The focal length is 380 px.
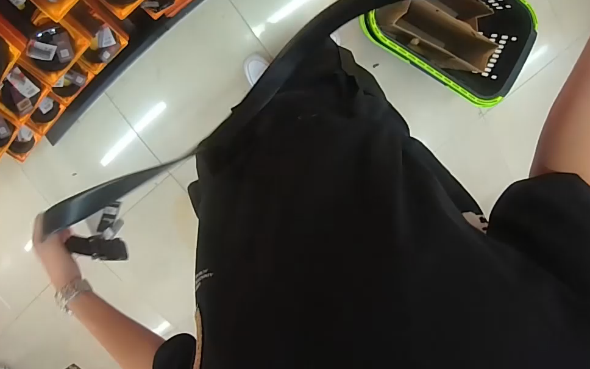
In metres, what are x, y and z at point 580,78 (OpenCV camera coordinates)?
(0.235, -0.084, 0.237)

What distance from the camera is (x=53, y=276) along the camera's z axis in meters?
0.467

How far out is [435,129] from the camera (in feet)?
5.380

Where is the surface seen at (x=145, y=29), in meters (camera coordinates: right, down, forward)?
(-0.558, -0.540, 1.206)

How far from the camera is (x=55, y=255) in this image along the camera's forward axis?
0.472m

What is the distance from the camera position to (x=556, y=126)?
286 mm

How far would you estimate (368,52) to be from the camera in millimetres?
1383

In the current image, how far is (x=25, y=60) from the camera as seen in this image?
665mm

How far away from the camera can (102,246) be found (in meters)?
0.612

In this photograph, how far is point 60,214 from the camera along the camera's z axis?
45.2 cm

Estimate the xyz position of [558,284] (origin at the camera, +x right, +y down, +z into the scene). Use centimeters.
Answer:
(16.7, 7.0, 19.6)

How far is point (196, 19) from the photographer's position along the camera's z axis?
1262 mm
